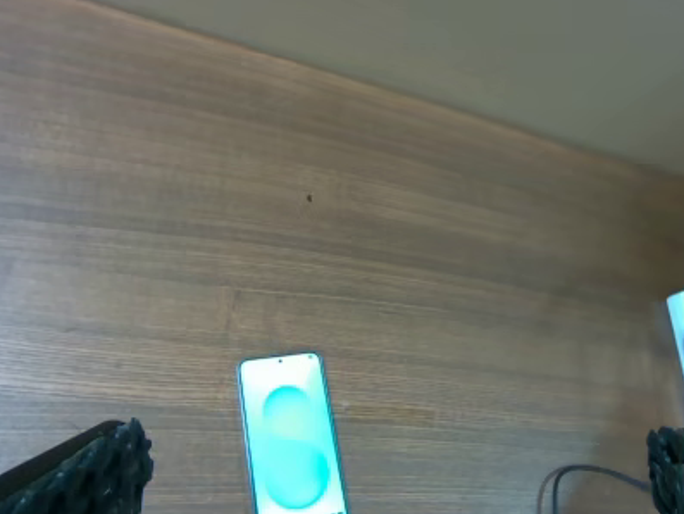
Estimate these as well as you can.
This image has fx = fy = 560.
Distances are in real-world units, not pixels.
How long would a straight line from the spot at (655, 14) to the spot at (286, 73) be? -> 39.7 cm
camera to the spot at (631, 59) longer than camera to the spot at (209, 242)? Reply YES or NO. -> YES
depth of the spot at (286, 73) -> 62.2 cm
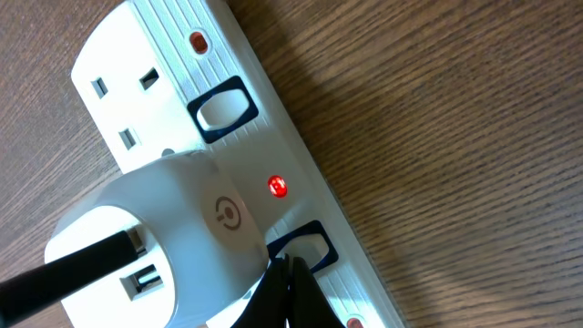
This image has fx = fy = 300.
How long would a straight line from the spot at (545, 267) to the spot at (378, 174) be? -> 5.8 cm
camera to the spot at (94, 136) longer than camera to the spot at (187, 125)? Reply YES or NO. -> YES
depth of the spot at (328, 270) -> 9.8 cm
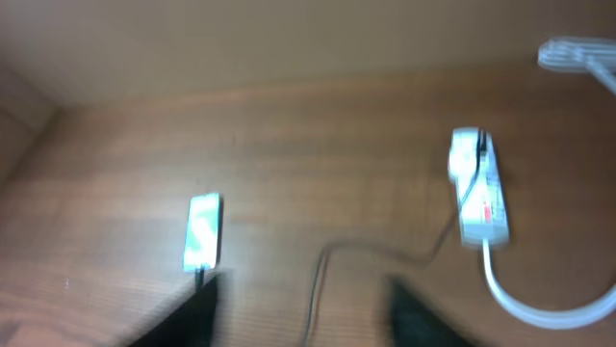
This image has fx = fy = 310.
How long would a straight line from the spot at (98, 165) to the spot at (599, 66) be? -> 113.8 cm
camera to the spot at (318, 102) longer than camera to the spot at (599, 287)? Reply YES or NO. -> YES
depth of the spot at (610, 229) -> 45.6 cm
